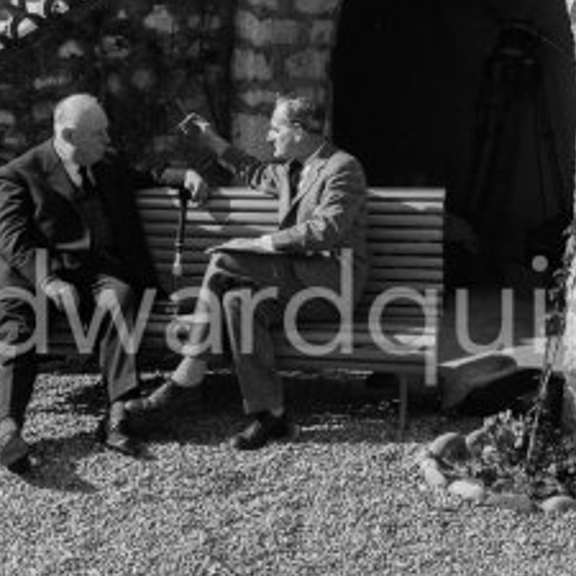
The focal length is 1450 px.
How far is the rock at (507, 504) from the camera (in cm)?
508.6
